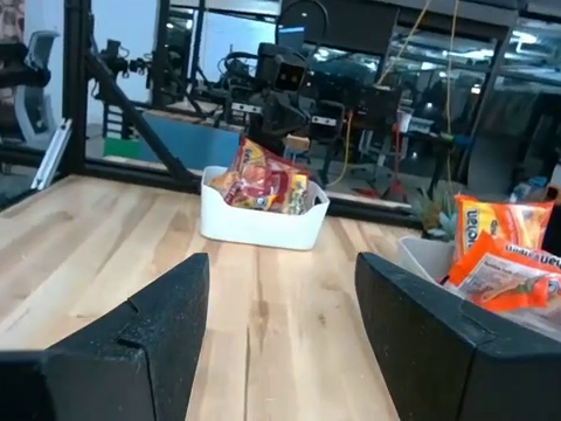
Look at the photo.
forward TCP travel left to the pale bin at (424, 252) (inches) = 13.1
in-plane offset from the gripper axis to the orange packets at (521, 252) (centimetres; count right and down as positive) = (24.3, 11.1)
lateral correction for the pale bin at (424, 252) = right
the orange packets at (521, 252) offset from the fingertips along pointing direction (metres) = 0.227
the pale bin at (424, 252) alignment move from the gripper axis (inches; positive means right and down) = (7.9, 6.5)
